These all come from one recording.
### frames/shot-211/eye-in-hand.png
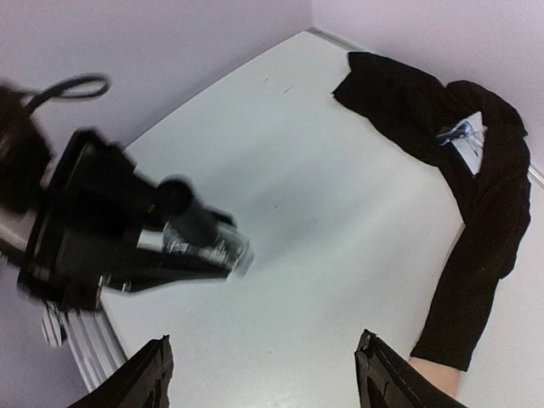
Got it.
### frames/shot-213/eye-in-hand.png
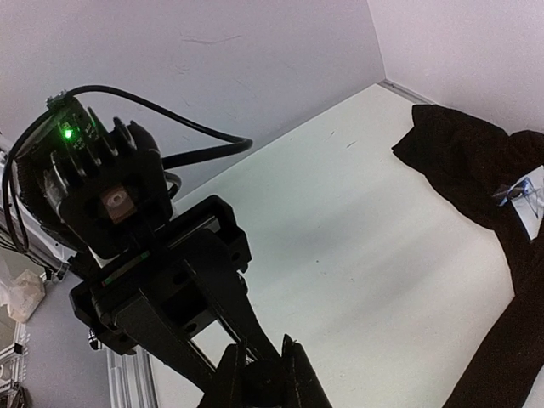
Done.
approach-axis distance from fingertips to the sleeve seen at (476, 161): 29cm
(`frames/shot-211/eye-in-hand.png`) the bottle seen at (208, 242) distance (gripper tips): 5cm
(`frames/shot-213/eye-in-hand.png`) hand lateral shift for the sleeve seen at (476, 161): right by 31cm
